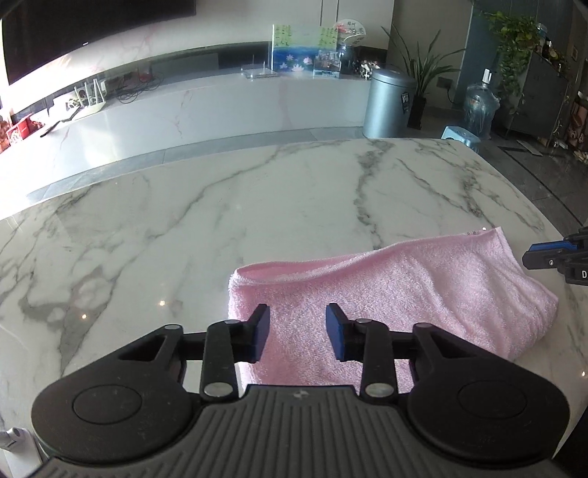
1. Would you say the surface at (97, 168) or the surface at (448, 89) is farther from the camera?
It would be the surface at (448, 89).
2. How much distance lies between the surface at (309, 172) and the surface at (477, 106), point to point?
~199.0 cm
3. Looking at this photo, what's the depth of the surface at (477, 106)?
I'd estimate 153.8 cm.
